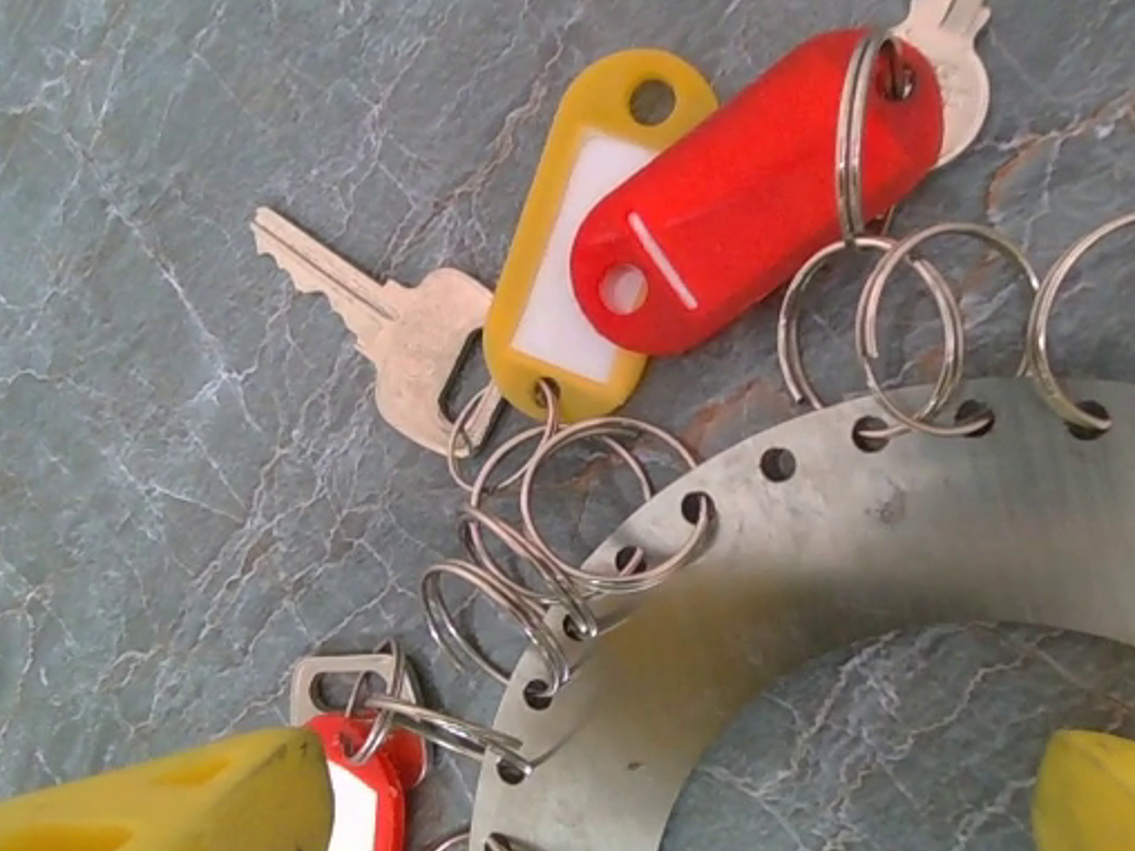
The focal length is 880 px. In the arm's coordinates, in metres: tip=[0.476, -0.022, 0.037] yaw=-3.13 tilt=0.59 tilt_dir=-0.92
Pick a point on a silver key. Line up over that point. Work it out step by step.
Silver key: pixel (946, 18)
Going straight down, the gripper lands at: (734, 721)
Gap right in the image ≈ 0.026 m
Gap up in the image ≈ 0.085 m
Image right, in the arm's axes = (cos(yaw), sin(yaw)) = (cos(-3.13), sin(-3.13)) = (-1.000, -0.012)
Image up, in the arm's axes = (-sin(yaw), cos(yaw)) = (0.012, -1.000)
Move = gap right * image right + gap up * image up = 0.026 * (-1.000, -0.012) + 0.085 * (0.012, -1.000) = (-0.025, -0.085) m
Target = tip + move = (0.476, -0.022) + (-0.025, -0.085) = (0.451, -0.107) m
Distance to move = sqrt((-0.025)^2 + (-0.085)^2) = 0.089 m
Lined up before moving (within 0.02 m)? 0.089 >= 0.02, so no
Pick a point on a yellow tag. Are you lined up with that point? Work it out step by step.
Yellow tag: pixel (539, 336)
Going straight down, the gripper lands at: (734, 721)
Gap right in the image ≈ -0.025 m
Gap up in the image ≈ 0.049 m
Image right, in the arm's axes = (cos(yaw), sin(yaw)) = (cos(-3.13), sin(-3.13)) = (-1.000, -0.012)
Image up, in the arm's axes = (-sin(yaw), cos(yaw)) = (0.012, -1.000)
Move = gap right * image right + gap up * image up = -0.025 * (-1.000, -0.012) + 0.049 * (0.012, -1.000) = (0.026, -0.049) m
Target = tip + move = (0.476, -0.022) + (0.026, -0.049) = (0.502, -0.071) m
Distance to move = sqrt(0.026^2 + (-0.049)^2) = 0.055 m
Lined up (within 0.02 m)? 0.055 >= 0.02, so no
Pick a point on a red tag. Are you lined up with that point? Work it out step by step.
Red tag: pixel (718, 224)
Going straight down, the gripper lands at: (734, 721)
Gap right in the image ≈ 0.001 m
Gap up in the image ≈ 0.061 m
Image right, in the arm's axes = (cos(yaw), sin(yaw)) = (cos(-3.13), sin(-3.13)) = (-1.000, -0.012)
Image up, in the arm's axes = (-sin(yaw), cos(yaw)) = (0.012, -1.000)
Move = gap right * image right + gap up * image up = 0.001 * (-1.000, -0.012) + 0.061 * (0.012, -1.000) = (0.000, -0.061) m
Target = tip + move = (0.476, -0.022) + (0.000, -0.061) = (0.476, -0.083) m
Distance to move = sqrt(0.000^2 + (-0.061)^2) = 0.061 m
Lined up (within 0.02 m)? 0.061 >= 0.02, so no
